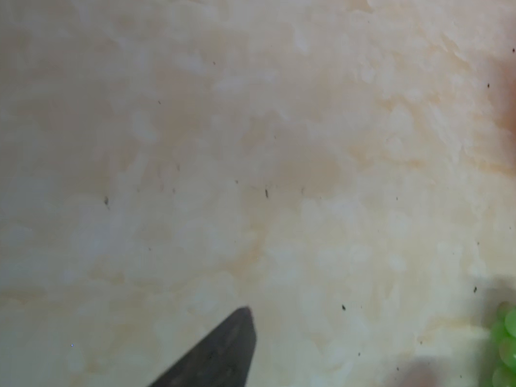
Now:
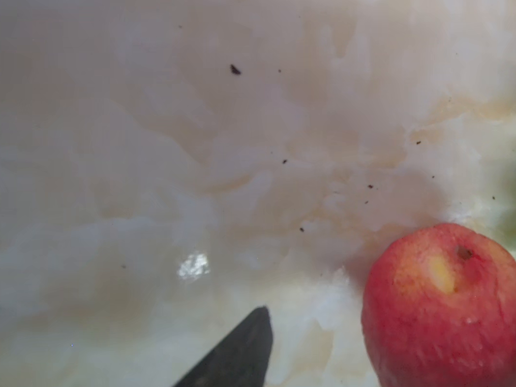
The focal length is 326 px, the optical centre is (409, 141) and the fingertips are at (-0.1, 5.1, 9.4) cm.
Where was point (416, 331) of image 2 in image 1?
out of view
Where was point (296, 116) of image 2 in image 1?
[366, 330]
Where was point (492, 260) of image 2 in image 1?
out of view
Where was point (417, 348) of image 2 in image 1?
out of view
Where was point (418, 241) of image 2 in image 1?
out of view
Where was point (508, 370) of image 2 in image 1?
out of view
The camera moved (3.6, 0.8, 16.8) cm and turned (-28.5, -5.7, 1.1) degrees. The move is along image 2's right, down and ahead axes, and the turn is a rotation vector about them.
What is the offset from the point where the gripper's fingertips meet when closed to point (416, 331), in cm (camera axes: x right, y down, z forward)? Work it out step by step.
In image 1: out of view, so can't triangulate
Depth by eye ≈ 9.2 cm
Right of the camera ≈ 0.2 cm
Down from the camera ≈ 5.0 cm
From the fingertips = (right, down, depth) - fingertips = (0.2, 5.0, 9.2) - (-0.1, 5.1, 9.4) = (0.3, -0.1, -0.2) cm
Between the fingers? yes
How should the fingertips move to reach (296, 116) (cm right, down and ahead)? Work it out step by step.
In image 1: (366, 330)
Lens distortion: small
With the camera's turn undone = (366, 330) rotated by (28.5, 5.7, -1.1) degrees = (405, 150)
Shift in x = 405 - 296 = 109 px
Pixels from centre = 405 - 409 = -4 px
Depth = (focal length · move right - pixels from centre · move ahead) / shift = (326 · 3.6 - (-4) · 16.8) / 109 = (1173.6 - (-67.2)) / 109 = 1240.8 / 109 = 11.4 cm
Right of the camera = (x - centre x) · depth / focal length = (296 - 409) · 11.4 / 326 = -4.0 cm
Down from the camera = (y - centre y) · depth / focal length = (116 - 141) · 11.4 / 326 = -0.9 cm
From the fingertips = (right, down, depth) - fingertips = (-4.0, -0.9, 11.4) - (-0.1, 5.1, 9.4) = (-3.9, -6.0, 2.0) cm
Between the fingers? no
